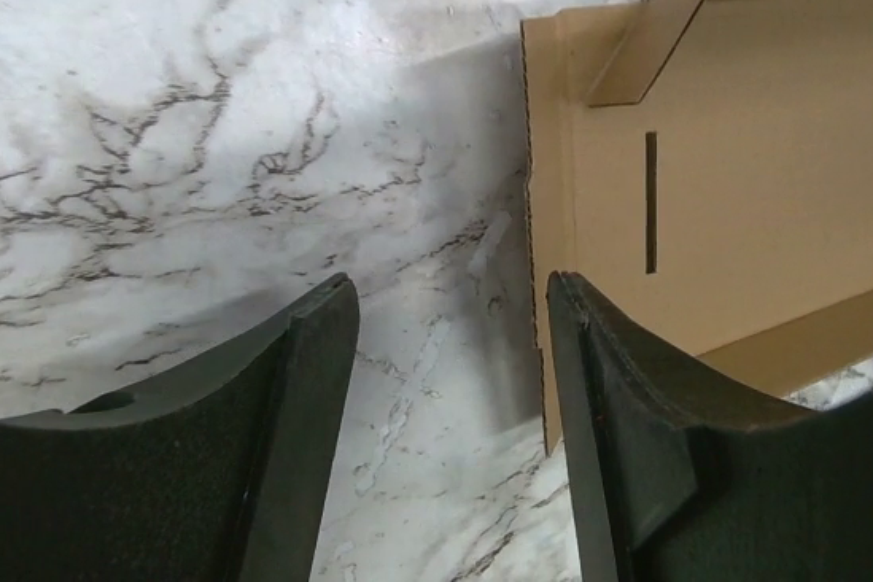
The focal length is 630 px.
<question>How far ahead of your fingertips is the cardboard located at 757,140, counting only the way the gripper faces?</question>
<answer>81 millimeters forward.</answer>
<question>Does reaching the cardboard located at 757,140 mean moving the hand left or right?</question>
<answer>Right, judging by the image.</answer>
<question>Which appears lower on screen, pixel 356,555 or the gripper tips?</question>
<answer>Pixel 356,555 is lower in the picture.</answer>
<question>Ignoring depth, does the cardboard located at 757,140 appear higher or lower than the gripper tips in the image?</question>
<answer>The cardboard located at 757,140 is higher in the image.</answer>
